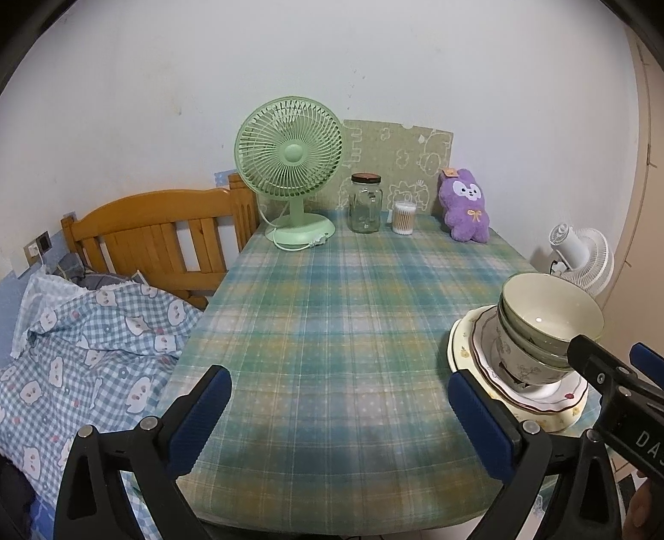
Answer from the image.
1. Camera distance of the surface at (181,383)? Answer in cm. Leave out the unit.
25.7
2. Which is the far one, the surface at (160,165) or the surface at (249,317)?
surface at (160,165)
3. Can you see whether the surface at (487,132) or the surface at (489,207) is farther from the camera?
surface at (489,207)
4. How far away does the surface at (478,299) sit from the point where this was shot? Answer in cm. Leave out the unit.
40.7
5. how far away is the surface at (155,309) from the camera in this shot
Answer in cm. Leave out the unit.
71.9
